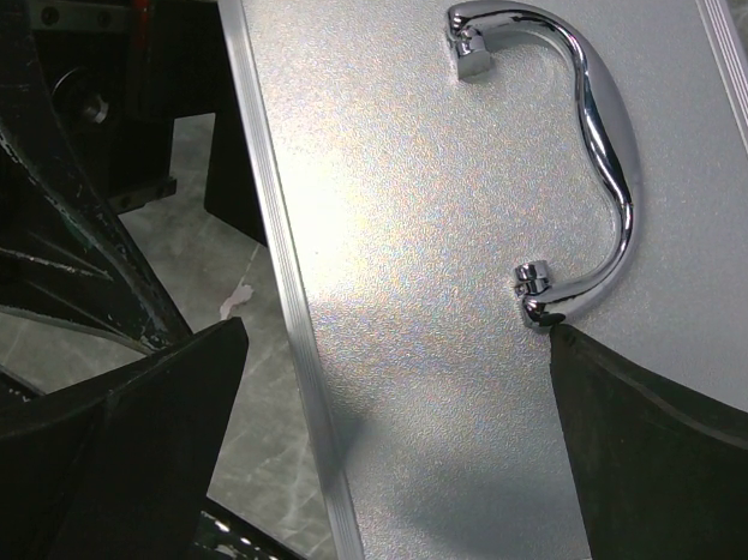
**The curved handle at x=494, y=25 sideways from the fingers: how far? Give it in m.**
0.031 meters right

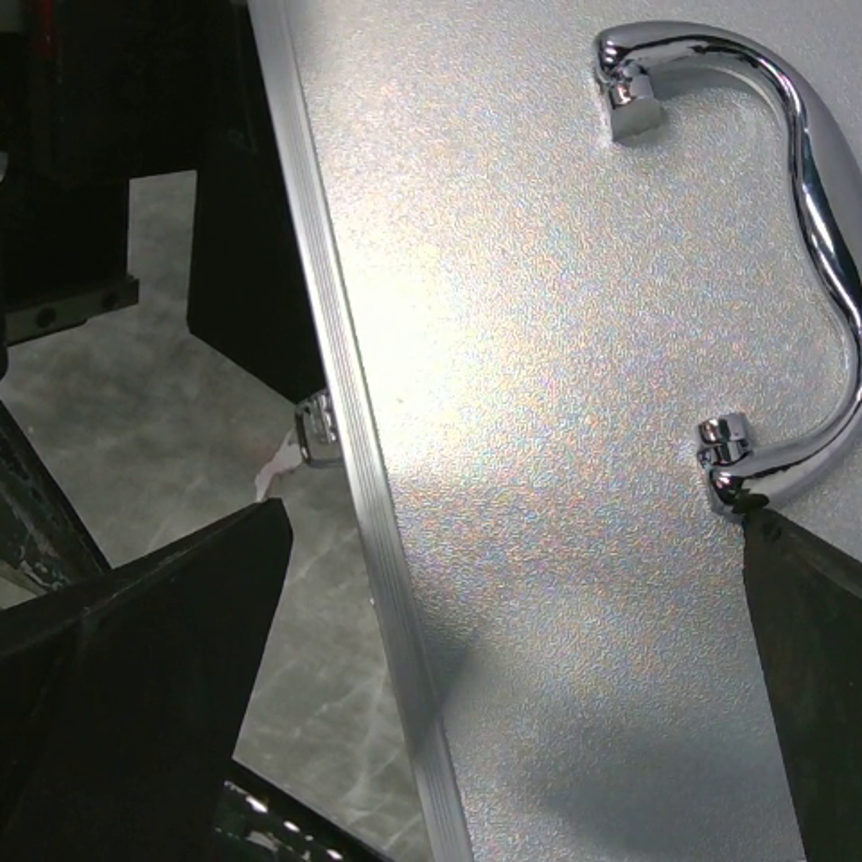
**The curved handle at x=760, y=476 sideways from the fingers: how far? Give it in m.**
0.050 meters right

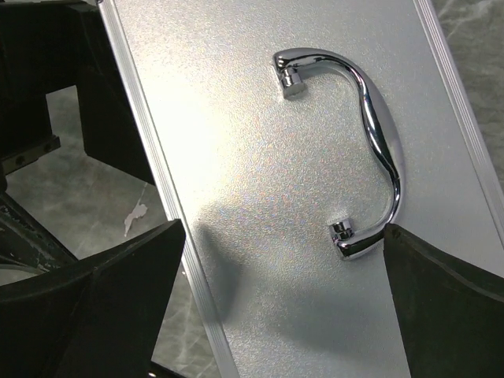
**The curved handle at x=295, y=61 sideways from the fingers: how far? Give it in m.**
0.006 meters right

